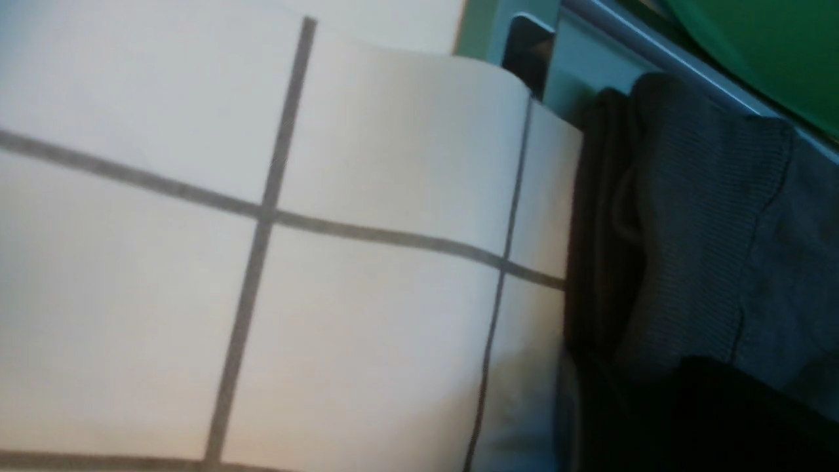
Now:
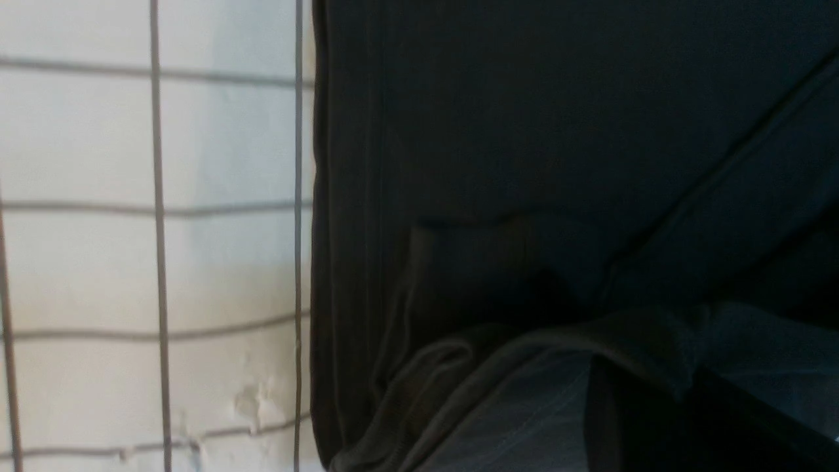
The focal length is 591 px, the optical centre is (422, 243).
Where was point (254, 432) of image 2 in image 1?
out of view
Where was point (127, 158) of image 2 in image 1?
out of view
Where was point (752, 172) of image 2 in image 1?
out of view
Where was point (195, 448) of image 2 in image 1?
out of view
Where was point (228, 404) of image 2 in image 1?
out of view
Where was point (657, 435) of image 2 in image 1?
on the gripper
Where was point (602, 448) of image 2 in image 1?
on the gripper
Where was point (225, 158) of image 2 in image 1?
out of view
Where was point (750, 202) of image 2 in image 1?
out of view
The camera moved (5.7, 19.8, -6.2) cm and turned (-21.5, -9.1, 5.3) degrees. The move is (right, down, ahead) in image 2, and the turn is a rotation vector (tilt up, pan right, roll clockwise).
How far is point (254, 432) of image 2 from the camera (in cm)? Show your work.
Match in image 1: out of view, so can't triangulate
Estimated depth: about 23.0 cm
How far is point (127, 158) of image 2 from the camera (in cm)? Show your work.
Match in image 1: out of view, so can't triangulate
Estimated depth: about 19.0 cm
